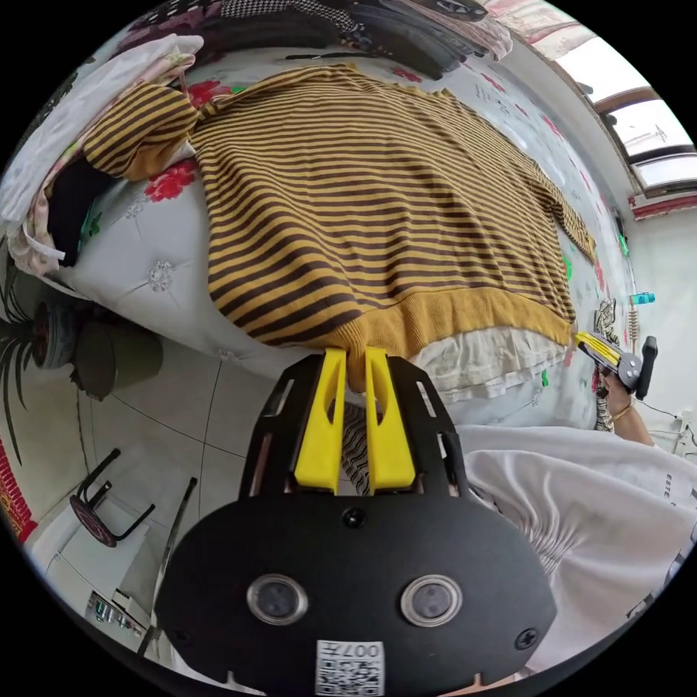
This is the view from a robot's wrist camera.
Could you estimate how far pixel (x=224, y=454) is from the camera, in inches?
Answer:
About 45 in from the camera.
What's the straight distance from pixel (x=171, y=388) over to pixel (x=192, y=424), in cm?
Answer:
My estimate is 26 cm.
